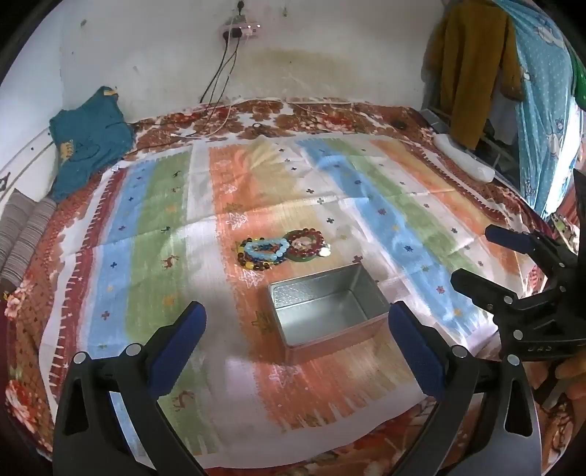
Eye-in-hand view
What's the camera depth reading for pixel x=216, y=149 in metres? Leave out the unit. 0.676
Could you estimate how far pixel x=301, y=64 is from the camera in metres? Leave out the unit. 0.866
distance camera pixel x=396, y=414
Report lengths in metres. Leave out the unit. 0.189
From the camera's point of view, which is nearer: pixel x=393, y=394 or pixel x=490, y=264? pixel x=393, y=394
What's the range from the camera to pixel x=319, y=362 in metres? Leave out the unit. 0.270
